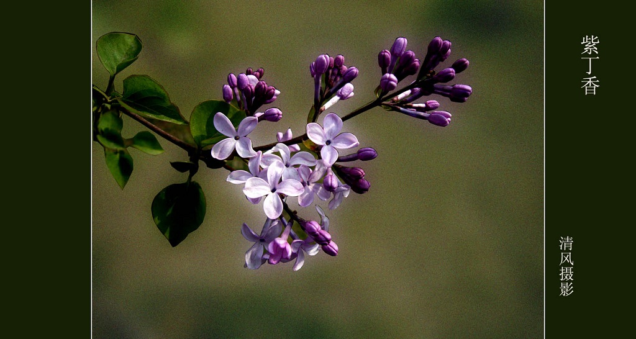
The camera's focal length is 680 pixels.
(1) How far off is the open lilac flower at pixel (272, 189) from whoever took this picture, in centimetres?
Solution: 19.3 cm
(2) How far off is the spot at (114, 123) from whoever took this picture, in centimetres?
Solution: 20.0 cm
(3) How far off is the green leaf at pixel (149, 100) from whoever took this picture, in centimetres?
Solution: 21.2 cm
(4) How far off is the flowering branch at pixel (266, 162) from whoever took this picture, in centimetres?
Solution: 19.5 cm
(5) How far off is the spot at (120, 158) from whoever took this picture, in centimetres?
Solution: 20.2 cm
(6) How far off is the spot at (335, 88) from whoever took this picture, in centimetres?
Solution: 20.8 cm
